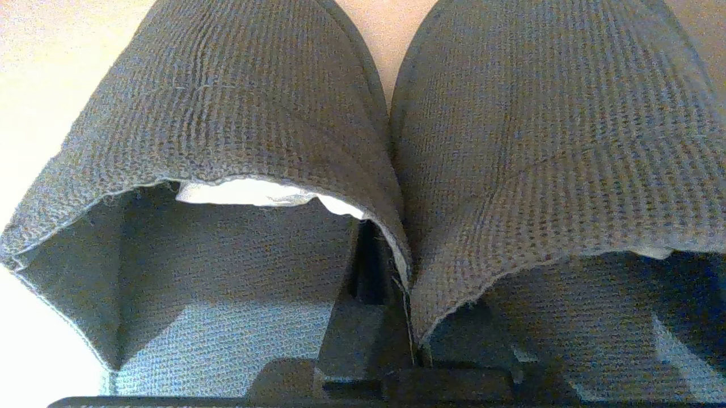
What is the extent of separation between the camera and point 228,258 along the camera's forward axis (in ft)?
0.426

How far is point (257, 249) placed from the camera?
0.130 meters

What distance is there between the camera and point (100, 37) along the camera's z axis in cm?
16.2

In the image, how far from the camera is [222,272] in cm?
12.8
